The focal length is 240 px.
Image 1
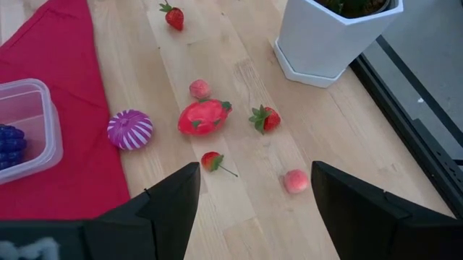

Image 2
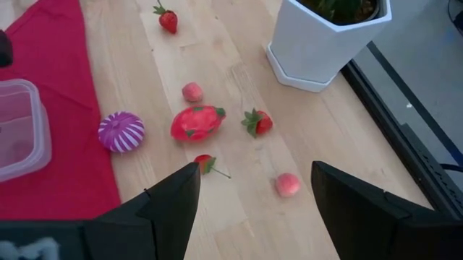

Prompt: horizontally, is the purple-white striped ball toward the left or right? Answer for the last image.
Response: left

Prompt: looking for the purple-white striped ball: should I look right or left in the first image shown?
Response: left

